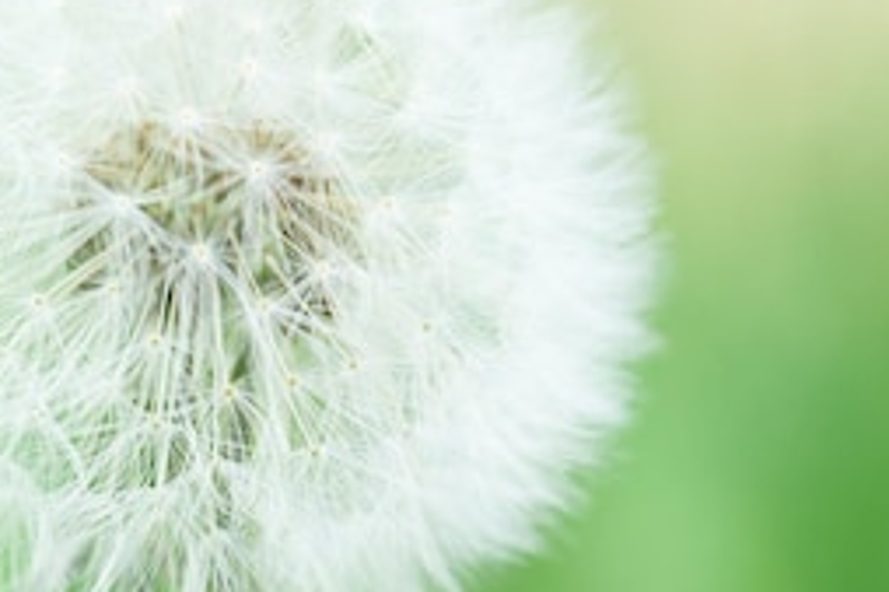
the dandelion center near (218,236) aperture needed ... 14 millimetres
